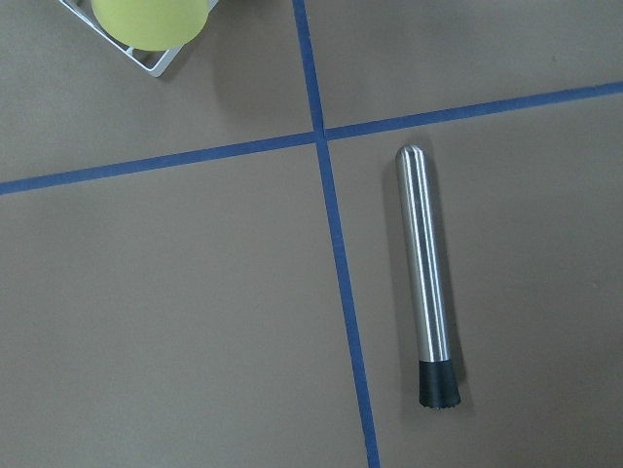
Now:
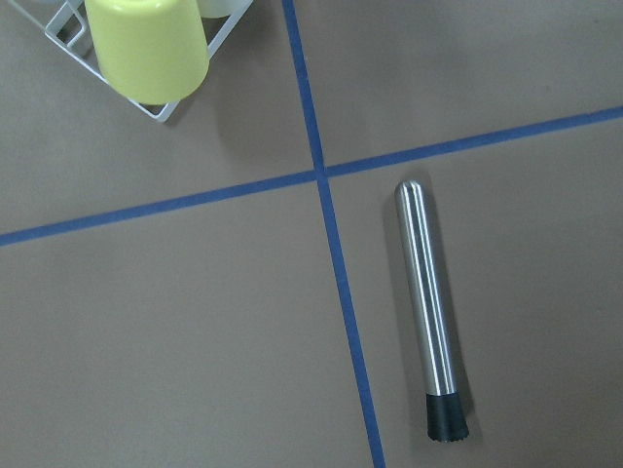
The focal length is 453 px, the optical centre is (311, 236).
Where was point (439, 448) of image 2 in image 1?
[430, 416]
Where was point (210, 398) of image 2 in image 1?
[200, 362]
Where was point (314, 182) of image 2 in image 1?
[313, 145]
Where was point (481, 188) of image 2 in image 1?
[482, 156]
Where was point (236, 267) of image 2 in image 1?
[229, 229]
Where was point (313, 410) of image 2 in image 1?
[305, 376]
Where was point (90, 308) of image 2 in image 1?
[76, 267]
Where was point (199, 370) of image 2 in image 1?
[188, 333]
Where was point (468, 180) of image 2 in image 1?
[469, 148]
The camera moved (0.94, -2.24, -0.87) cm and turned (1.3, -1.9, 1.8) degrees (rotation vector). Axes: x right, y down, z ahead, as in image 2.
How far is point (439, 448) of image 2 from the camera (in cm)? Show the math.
Match in image 1: (430, 416)
Lens distortion: small
Corrected for the turn = (430, 416) rotated by (-1.3, 1.9, -1.8) degrees = (453, 426)
Disparity in y = 426 - 448 = -22 px
Pixels from centre = 426 - 236 = 190 px
Depth = (focal length × move down - pixels from centre × move ahead) / disparity = (453 × (-2.24) - 190 × (-0.87)) / (-22) = (-1014.72 - (-165.3)) / (-22) = -849.42 / (-22) = 38.6 cm
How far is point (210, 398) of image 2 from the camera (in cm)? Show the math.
Match in image 1: (200, 362)
Lens distortion: small
Corrected for the turn = (200, 362) rotated by (-1.3, 1.9, -1.8) degrees = (219, 375)
Disparity in y = 375 - 398 = -23 px
Pixels from centre = 375 - 236 = 139 px
Depth = (focal length × move down - pixels from centre × move ahead) / disparity = (453 × (-2.24) - 139 × (-0.87)) / (-23) = (-1014.72 - (-120.93)) / (-23) = -893.79 / (-23) = 38.9 cm
